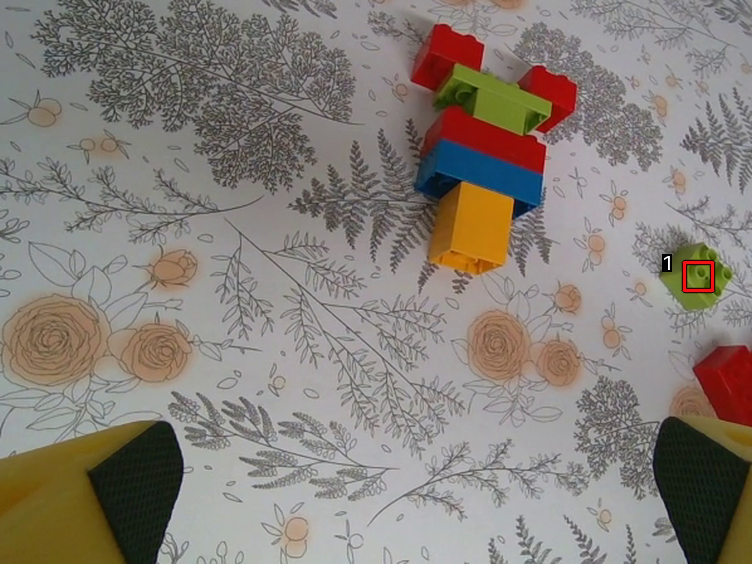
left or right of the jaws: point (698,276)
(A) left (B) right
B
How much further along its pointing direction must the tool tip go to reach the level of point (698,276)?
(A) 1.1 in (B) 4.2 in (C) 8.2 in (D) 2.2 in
C
